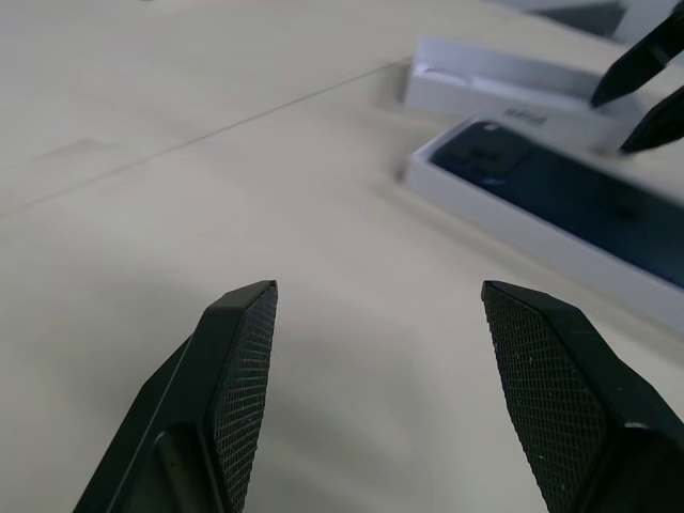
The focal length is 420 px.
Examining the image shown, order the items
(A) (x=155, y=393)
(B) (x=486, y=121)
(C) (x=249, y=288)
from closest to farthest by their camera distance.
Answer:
1. (A) (x=155, y=393)
2. (C) (x=249, y=288)
3. (B) (x=486, y=121)

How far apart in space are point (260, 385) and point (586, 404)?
5.6 cm

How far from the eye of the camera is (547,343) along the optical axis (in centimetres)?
7.2

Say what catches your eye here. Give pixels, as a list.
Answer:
- phone (566, 192)
- lid (502, 88)

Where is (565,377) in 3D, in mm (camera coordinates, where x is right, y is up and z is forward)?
(35, -19, 66)

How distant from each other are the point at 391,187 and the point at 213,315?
0.180m

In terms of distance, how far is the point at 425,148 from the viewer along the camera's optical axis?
234mm

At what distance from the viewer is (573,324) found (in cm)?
7.2

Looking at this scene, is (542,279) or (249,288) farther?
(542,279)

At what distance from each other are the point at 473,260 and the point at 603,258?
0.059 meters

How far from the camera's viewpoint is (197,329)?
0.072m

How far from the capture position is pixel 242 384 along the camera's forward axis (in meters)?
0.071

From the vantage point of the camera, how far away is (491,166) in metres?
0.237

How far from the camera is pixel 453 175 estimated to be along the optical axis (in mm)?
223

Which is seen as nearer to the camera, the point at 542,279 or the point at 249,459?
the point at 249,459

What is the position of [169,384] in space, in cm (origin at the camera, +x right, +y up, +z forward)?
(-2.6, -1.9, 6.3)

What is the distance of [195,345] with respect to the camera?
2.69 inches

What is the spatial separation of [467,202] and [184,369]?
18.7cm
